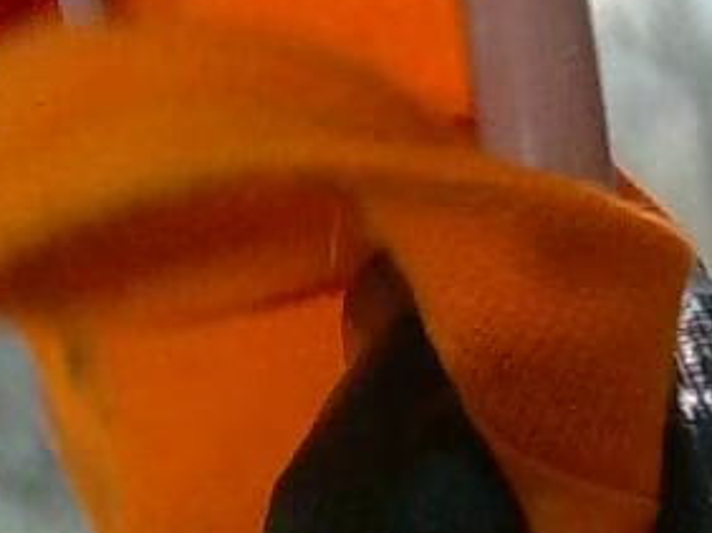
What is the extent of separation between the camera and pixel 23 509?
0.743 metres

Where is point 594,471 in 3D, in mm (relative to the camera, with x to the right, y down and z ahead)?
(14, 12, 59)

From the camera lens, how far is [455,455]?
0.192ft

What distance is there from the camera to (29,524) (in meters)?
0.737

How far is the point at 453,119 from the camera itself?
71 mm

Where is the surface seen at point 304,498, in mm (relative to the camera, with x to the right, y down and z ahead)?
(-3, 13, 58)

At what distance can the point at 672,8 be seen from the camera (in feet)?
3.315

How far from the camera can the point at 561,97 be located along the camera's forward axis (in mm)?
66

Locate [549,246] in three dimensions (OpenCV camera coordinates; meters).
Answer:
(0.011, -0.001, 0.060)

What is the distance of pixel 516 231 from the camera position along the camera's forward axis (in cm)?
6.0

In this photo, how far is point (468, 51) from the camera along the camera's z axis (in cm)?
6.9

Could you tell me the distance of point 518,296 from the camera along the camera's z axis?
60 millimetres
